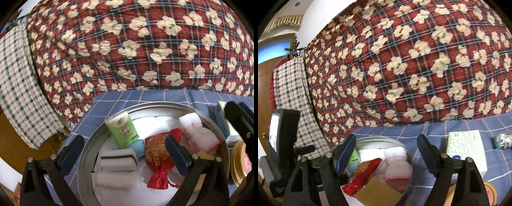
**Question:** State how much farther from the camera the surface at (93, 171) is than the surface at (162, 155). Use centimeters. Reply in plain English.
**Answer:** About 2.8 centimetres.

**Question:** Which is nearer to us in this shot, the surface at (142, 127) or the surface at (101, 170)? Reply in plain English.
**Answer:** The surface at (101, 170), it seems.

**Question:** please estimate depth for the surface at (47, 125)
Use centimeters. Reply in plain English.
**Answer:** 58.8 centimetres or so.

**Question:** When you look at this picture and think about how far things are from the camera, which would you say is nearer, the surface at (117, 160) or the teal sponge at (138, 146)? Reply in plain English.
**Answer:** Should be the surface at (117, 160).

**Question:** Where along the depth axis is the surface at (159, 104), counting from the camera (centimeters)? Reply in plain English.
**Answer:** Maybe 22.6 centimetres.

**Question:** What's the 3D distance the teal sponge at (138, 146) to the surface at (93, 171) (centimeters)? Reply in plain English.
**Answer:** Roughly 11.2 centimetres in a straight line.

